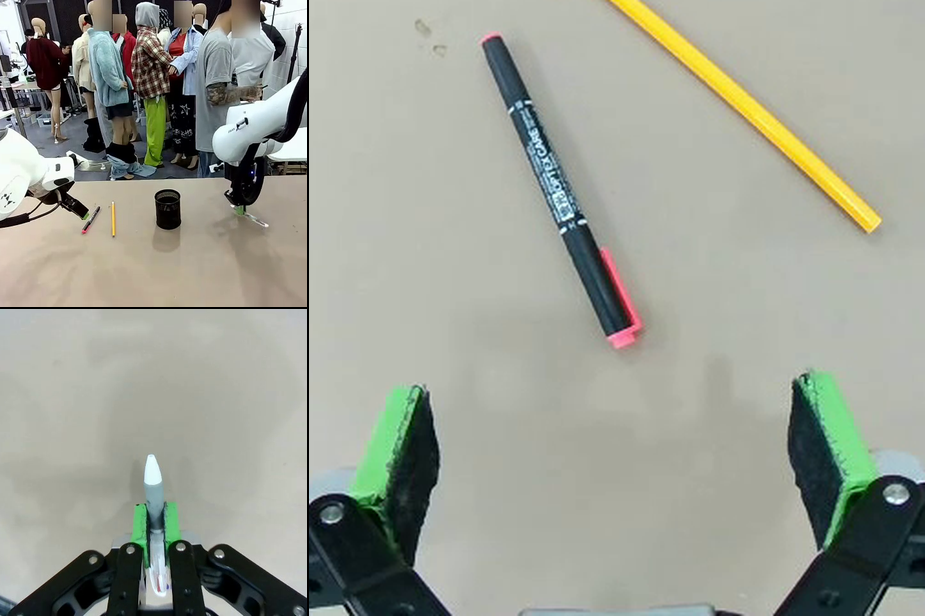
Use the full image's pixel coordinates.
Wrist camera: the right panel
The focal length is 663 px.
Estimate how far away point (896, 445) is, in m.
0.226
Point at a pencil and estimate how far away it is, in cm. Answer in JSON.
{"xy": [705, 75], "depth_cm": 24.9}
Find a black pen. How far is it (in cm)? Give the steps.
Position in the image: (558, 185)
Opposite edges: (491, 36), (629, 345)
Size in pixels = sqrt((629 - 491)^2 + (345 - 36)^2) = 338 px
True size ≈ 13.3 cm
Distance = focal length * true size / size in pixels = 663 * 13.3 / 338 = 26.1 cm
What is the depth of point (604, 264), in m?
0.244
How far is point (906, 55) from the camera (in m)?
0.242
